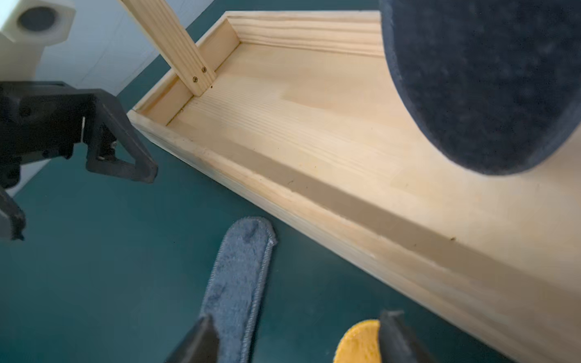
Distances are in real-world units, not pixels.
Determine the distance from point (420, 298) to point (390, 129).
15.5cm

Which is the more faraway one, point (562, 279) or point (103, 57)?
My answer is point (103, 57).

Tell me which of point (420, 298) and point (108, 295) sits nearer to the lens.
Point (420, 298).

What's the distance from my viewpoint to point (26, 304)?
It's roughly 35.3cm from the lens.

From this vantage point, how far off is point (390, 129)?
It's 28.3cm away.

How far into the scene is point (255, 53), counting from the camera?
That's 46.6cm.

